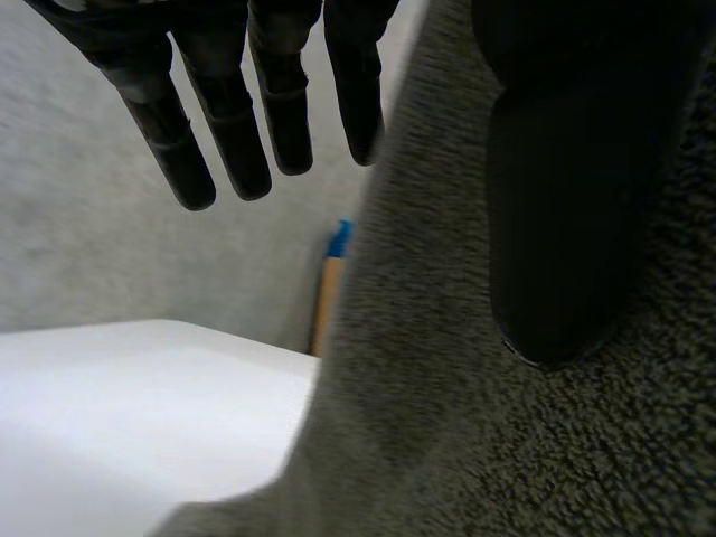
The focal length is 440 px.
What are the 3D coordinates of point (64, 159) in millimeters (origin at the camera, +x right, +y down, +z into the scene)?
(-406, -156, 599)

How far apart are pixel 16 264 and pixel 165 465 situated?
408mm

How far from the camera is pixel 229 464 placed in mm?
355

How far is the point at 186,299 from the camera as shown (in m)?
0.848

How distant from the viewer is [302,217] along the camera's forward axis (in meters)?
1.191

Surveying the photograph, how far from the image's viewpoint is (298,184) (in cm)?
114.1

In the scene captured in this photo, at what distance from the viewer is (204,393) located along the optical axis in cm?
48.6

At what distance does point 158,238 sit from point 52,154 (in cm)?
21.6

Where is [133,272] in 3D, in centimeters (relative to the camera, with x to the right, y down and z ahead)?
(-37.7, 0.0, 73.0)

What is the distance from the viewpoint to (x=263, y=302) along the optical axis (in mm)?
1090

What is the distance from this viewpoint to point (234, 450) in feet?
1.252

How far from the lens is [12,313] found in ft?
1.876

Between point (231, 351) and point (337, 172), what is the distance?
816 millimetres

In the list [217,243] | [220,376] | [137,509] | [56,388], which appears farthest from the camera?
[217,243]

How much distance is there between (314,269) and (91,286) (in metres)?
0.690

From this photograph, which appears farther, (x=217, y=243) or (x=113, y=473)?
(x=217, y=243)

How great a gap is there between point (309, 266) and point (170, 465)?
3.092ft

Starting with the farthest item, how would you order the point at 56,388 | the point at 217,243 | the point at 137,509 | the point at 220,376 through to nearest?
the point at 217,243 > the point at 220,376 > the point at 56,388 > the point at 137,509

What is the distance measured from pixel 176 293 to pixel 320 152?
596mm

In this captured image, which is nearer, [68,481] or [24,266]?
[68,481]

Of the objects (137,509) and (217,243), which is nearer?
(137,509)

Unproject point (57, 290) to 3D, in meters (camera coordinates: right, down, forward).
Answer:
(-0.429, 0.026, 0.620)

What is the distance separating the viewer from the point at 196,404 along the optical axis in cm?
45.7
